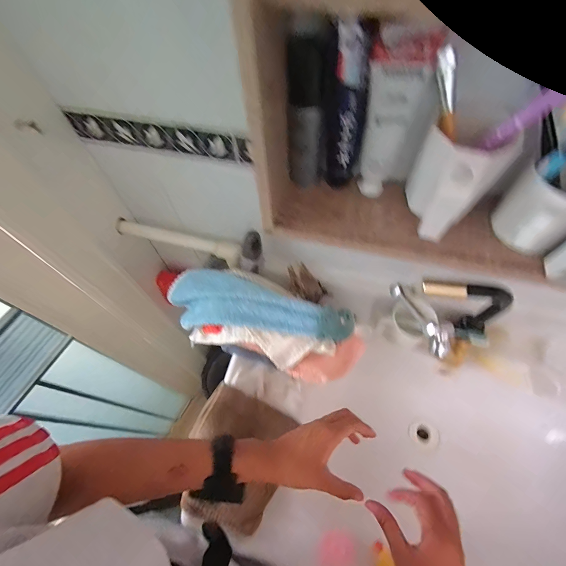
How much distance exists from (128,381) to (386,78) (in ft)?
2.783

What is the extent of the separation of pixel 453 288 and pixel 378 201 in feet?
0.528

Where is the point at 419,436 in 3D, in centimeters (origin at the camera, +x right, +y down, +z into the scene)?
(29.1, 32.9, 65.6)

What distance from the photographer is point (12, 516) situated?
0.219 m

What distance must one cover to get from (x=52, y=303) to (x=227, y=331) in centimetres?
41.0

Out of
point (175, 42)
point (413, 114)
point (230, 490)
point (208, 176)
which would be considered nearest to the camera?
point (413, 114)

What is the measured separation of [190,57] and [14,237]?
0.446 meters

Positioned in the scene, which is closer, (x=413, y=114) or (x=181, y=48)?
(x=413, y=114)

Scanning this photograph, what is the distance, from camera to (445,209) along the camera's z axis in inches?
11.26

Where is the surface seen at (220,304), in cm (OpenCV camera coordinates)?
(-10.5, 3.6, 51.5)

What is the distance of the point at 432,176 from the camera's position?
292mm

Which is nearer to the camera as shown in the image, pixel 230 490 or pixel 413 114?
pixel 413 114

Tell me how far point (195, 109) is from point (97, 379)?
64.3 centimetres

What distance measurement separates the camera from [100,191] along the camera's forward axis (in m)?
0.586

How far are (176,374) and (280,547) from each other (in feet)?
2.124

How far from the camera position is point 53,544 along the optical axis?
0.191 metres

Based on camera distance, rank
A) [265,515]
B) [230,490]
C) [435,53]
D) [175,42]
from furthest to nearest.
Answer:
[175,42], [265,515], [230,490], [435,53]

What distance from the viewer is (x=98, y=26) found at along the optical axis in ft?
1.461

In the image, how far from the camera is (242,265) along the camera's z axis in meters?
0.570

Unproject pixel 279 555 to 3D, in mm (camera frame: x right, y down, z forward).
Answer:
(-5, 394, 443)

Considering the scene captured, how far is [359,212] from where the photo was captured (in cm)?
36.5

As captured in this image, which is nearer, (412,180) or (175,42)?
(412,180)

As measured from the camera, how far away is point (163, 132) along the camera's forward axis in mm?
431
